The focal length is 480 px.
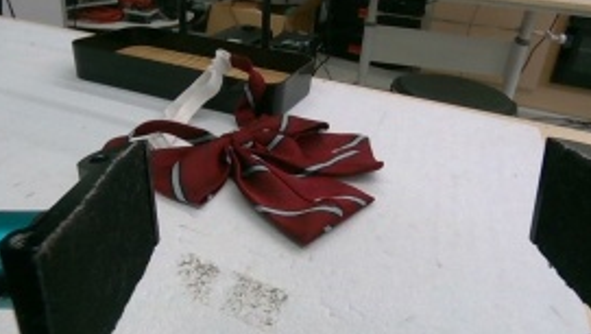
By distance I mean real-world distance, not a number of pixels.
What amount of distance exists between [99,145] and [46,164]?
3.6 cm

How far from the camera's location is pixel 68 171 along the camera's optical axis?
10.59 inches

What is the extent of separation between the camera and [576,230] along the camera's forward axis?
0.089 meters

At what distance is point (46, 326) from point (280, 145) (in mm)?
246

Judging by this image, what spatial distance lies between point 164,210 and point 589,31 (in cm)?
257.2

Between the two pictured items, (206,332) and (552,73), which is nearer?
(206,332)

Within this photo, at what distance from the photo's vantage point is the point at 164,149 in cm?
28.3

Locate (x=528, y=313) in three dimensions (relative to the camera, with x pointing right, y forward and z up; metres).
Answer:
(0.098, 0.202, -0.061)

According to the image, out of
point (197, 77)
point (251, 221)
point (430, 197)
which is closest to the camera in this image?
point (251, 221)

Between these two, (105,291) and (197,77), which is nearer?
(105,291)

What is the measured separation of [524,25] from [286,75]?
1.612m

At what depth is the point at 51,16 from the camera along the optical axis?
2370 mm

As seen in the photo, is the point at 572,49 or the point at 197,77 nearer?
the point at 197,77

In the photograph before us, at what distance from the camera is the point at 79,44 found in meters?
0.393

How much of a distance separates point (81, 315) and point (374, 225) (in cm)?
19.4

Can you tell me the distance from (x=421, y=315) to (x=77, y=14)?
115.55 inches

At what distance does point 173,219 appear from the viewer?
0.784ft

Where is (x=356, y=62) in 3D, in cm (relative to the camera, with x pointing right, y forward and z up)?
(37.7, 292.0, 65.2)

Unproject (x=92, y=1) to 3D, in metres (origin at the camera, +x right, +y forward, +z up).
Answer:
(-1.204, 2.753, 0.985)

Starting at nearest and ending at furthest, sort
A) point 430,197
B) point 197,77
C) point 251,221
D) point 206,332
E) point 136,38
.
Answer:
point 206,332 → point 251,221 → point 430,197 → point 197,77 → point 136,38

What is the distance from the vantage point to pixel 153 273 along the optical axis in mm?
202

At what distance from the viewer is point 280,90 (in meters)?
0.354

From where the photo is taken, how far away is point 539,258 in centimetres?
23.7
